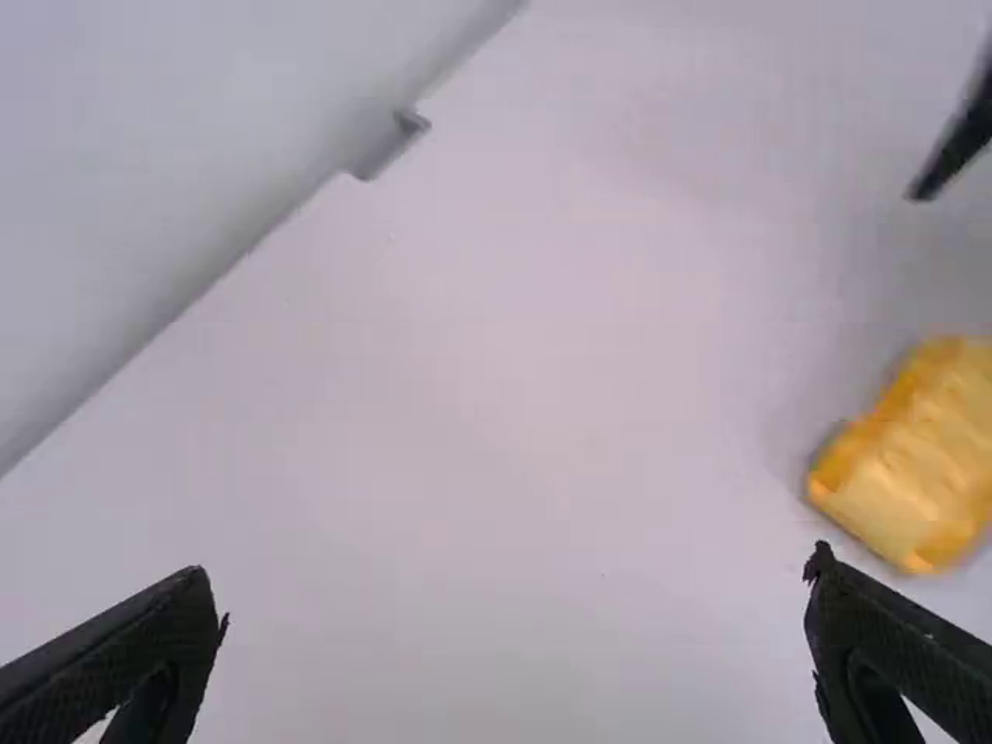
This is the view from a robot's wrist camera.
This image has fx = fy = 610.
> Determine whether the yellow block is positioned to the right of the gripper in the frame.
yep
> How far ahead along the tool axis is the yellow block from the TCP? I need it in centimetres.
11.2cm along the approach axis.
